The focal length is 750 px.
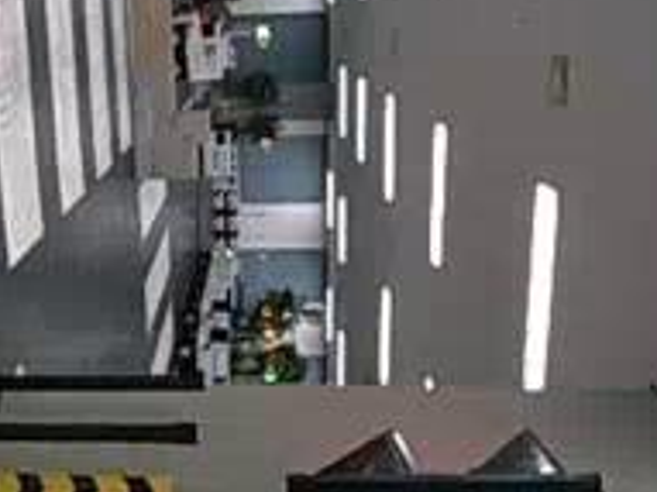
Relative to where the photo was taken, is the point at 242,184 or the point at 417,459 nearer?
the point at 417,459

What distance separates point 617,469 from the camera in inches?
109.40

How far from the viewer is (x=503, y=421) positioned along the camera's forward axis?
3.068 m

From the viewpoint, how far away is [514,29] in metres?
4.774

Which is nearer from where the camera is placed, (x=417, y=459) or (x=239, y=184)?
(x=417, y=459)

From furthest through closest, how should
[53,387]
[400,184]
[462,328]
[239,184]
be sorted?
[239,184] > [400,184] > [462,328] > [53,387]

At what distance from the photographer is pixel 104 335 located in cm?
503.9

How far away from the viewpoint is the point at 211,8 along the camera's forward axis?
30.038 ft

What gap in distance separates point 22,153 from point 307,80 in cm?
840.5

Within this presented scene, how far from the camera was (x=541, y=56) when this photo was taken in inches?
171.51

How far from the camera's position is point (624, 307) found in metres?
3.581

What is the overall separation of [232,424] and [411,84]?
5405mm

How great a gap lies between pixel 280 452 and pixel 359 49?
8.400 meters

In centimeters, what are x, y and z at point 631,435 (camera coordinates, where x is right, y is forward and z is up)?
(105.5, 301.8, -67.3)

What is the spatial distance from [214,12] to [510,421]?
7.322 meters

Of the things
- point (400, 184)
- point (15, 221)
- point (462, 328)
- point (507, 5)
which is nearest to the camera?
point (15, 221)

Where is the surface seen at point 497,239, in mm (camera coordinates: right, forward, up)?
(1067, 5254, 56)

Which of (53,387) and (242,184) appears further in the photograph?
(242,184)

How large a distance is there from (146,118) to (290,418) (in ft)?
13.697

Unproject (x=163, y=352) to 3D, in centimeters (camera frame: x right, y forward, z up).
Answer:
(-173.6, 775.7, -112.6)

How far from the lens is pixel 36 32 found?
3.479 meters

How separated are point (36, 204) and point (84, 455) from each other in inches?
55.60

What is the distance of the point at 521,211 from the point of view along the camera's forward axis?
4811 millimetres
